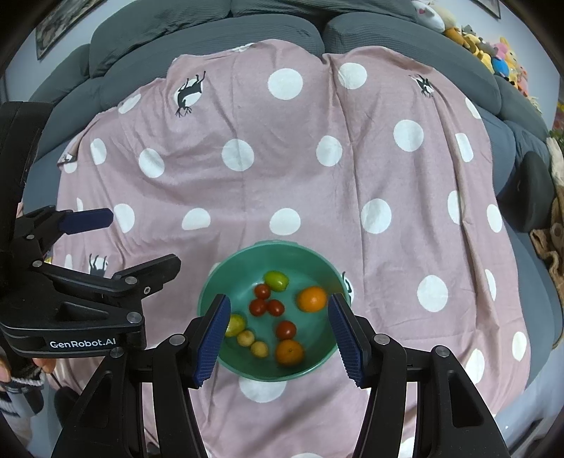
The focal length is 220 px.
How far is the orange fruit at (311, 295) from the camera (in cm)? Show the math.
True size ≈ 3.9 cm
Edge pixels: (311, 286), (311, 312)
Size in pixels = 312 - 286 = 26 px
Depth = focal length × true size / size in pixels = 220 × 3.9 / 26 = 33.0 cm
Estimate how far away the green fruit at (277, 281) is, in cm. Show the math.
True size ≈ 4.0 cm
Edge pixels: (268, 272), (285, 289)
Size in pixels = √((285 - 268)² + (289 - 272)²) = 24 px
Depth = focal length × true size / size in pixels = 220 × 4.0 / 24 = 36.7 cm
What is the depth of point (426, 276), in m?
0.337
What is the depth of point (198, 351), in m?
0.070
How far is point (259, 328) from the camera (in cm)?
32.2
